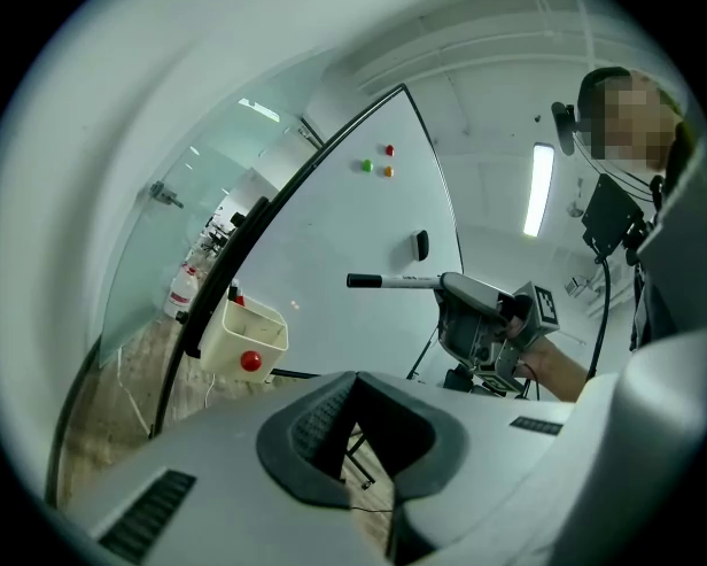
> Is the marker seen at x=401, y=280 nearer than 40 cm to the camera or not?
Yes
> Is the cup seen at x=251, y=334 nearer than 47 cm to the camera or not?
Yes
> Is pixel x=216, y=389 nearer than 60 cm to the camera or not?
No
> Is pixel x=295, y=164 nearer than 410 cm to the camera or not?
Yes
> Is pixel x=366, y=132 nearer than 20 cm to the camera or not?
No
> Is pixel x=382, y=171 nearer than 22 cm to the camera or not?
No
